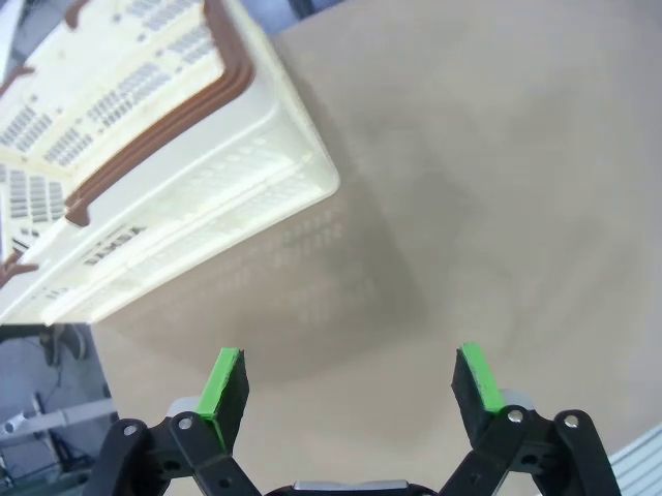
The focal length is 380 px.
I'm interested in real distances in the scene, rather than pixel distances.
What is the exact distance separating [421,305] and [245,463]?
252 mm

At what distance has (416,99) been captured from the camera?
35.9 centimetres

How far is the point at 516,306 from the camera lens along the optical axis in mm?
311

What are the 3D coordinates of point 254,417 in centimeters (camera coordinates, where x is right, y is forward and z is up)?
(-7.8, 36.1, -17.0)

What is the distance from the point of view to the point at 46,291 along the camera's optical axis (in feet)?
0.920

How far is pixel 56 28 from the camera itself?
0.257 metres

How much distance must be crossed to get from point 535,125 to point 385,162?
0.161 meters

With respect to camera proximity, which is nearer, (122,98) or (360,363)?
(360,363)

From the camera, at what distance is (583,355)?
287mm

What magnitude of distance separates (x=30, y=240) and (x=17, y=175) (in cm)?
9.9

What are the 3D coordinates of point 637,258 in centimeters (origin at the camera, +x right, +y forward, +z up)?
(30.3, 28.1, -0.4)

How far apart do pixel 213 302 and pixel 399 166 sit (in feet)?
0.781

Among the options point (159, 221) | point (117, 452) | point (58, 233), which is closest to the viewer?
point (117, 452)

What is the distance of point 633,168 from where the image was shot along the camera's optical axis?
0.290 m

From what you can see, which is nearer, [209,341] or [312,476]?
[312,476]

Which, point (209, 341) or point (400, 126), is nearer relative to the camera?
point (400, 126)

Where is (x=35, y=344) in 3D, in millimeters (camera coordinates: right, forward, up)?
(-1669, 1621, -512)

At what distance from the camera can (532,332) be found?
0.304 metres

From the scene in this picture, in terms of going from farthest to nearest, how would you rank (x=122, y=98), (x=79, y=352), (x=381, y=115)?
(x=79, y=352)
(x=122, y=98)
(x=381, y=115)

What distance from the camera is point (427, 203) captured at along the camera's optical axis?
344 mm

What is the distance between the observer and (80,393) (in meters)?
1.486

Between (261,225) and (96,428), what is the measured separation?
1739 millimetres

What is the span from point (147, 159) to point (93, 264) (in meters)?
0.160
